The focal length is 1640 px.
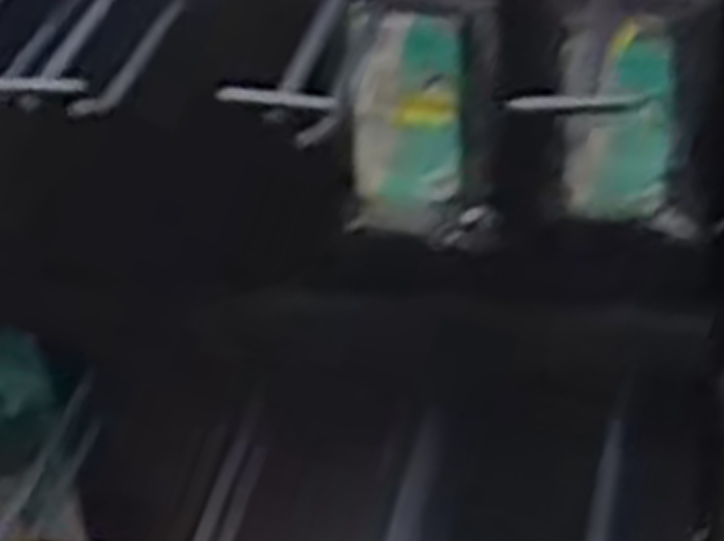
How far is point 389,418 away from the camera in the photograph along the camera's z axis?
1.212 metres

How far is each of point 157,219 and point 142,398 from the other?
21.0 centimetres

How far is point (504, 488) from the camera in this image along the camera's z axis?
1251 mm

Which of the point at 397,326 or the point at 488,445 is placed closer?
the point at 397,326

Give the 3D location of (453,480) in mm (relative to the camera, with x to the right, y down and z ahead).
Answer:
(70, 162, 1253)

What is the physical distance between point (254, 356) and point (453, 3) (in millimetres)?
461

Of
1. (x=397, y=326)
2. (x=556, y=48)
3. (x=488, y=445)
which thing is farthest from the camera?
(x=488, y=445)

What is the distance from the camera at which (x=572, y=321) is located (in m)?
1.054

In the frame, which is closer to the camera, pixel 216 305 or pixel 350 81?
pixel 350 81

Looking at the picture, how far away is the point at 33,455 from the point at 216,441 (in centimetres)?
16.6

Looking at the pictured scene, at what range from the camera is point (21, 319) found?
1.197m

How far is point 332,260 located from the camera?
1.040 m

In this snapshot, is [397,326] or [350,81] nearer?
[350,81]

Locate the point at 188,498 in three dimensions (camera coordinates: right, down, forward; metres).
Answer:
(-0.139, 0.183, 1.311)

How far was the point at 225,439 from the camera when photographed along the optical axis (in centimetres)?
127.6

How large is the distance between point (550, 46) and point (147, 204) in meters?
0.359

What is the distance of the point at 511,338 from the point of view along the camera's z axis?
3.554ft

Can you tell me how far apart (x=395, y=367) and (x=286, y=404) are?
0.368 feet

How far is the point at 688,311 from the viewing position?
1035 mm

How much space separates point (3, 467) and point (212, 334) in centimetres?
17.7

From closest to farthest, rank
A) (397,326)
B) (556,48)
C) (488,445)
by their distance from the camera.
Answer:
1. (556,48)
2. (397,326)
3. (488,445)

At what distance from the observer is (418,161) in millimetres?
799

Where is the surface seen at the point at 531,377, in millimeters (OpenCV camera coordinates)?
(117, 74, 1128)
